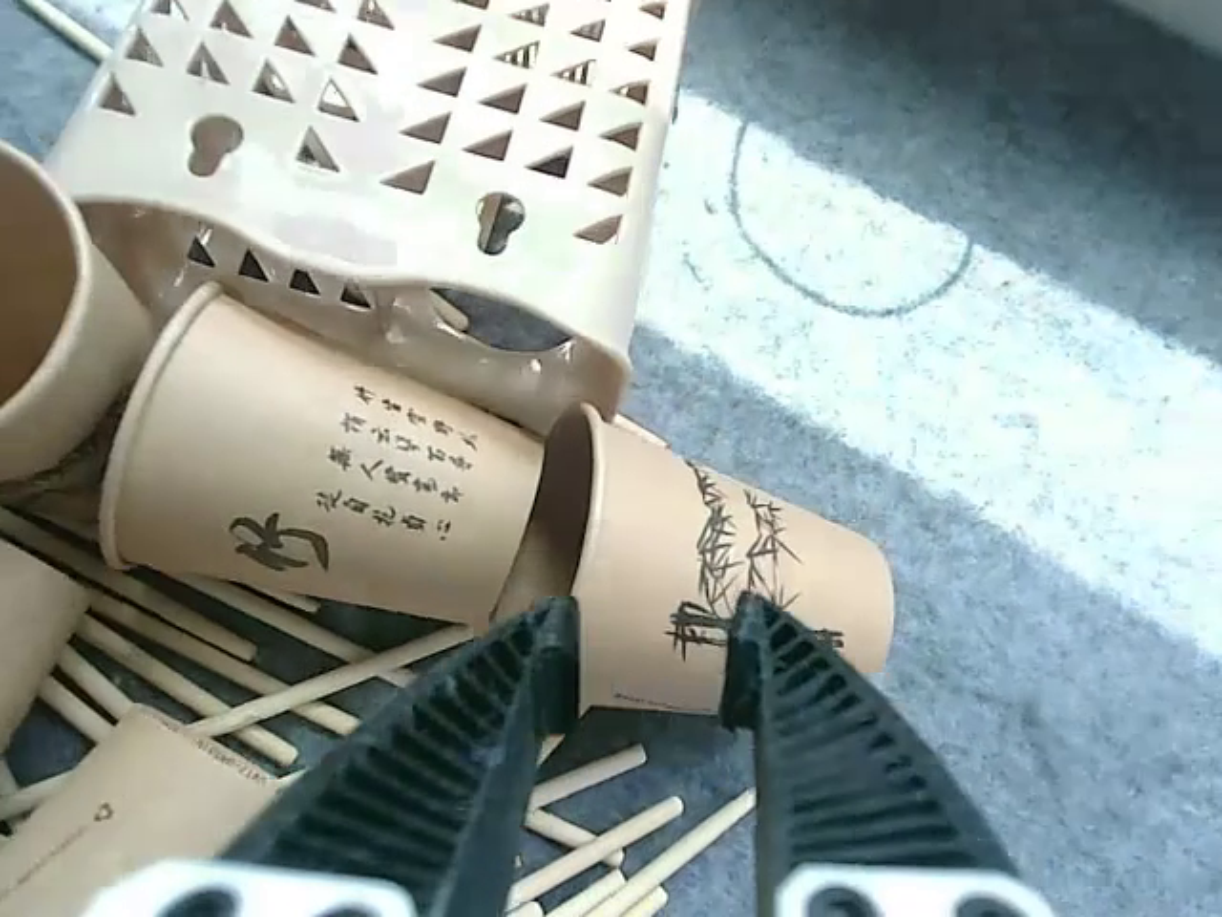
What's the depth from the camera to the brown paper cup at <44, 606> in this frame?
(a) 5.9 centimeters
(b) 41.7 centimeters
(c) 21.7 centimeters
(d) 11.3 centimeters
c
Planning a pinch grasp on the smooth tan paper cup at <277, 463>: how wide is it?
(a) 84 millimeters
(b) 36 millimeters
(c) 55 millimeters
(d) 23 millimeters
c
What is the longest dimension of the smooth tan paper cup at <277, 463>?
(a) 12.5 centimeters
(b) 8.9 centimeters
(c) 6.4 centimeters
b
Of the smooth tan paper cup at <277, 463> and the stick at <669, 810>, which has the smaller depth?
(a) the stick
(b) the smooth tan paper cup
b
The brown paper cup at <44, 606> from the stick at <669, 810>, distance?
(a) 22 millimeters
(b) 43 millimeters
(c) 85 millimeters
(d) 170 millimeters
d
